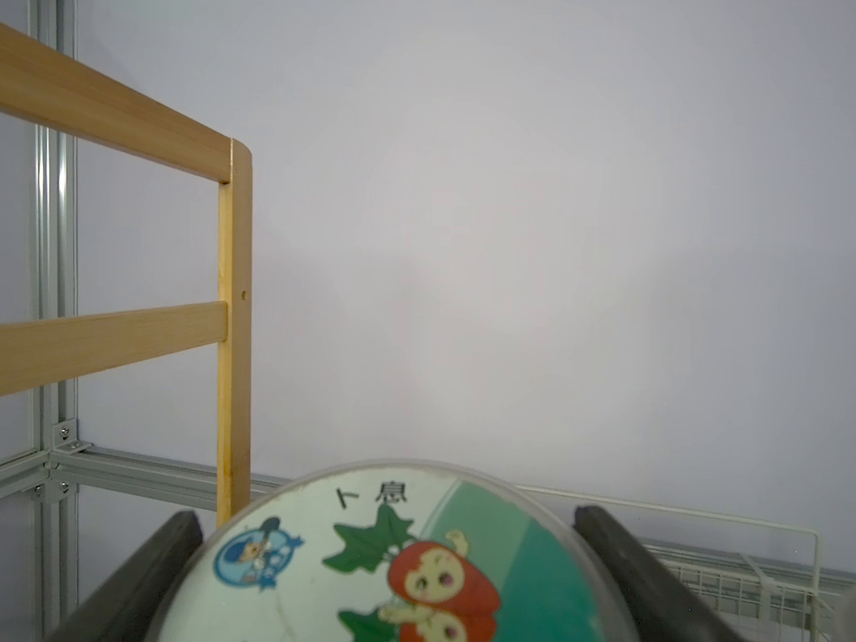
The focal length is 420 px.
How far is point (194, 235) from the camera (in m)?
0.468
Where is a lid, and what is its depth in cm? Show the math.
Pixel: (390, 567)
Edges: (187, 568), (602, 568)
Size in the image = 602 - 187 = 415 px
True size ≈ 7.8 cm
Distance = focal length · true size / size in the image = 420 · 7.8 / 415 = 7.9 cm
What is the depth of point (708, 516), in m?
0.343
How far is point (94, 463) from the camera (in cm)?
49.5
